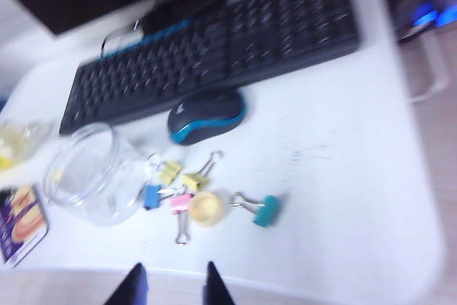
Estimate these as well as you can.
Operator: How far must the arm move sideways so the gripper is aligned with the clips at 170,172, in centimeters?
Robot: Left 4.2 cm.
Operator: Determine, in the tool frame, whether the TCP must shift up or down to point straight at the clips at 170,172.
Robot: Down.
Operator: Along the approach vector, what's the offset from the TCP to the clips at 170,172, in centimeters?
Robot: 24.8 cm.
